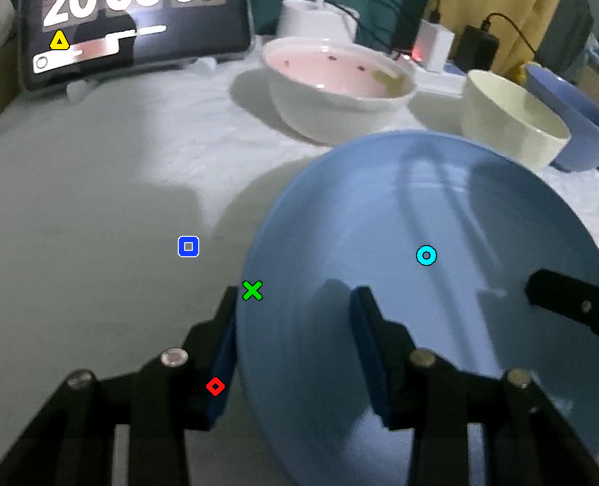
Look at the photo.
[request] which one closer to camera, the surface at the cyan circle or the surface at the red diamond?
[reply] surface at the red diamond
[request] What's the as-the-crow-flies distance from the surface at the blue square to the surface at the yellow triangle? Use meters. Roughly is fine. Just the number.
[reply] 0.25
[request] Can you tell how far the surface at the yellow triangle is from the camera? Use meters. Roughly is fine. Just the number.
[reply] 0.20
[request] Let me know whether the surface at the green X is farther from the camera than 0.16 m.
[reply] No.
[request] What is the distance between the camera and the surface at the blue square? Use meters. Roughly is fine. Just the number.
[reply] 0.16
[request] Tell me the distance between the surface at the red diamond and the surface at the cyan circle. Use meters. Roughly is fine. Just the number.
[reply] 0.11
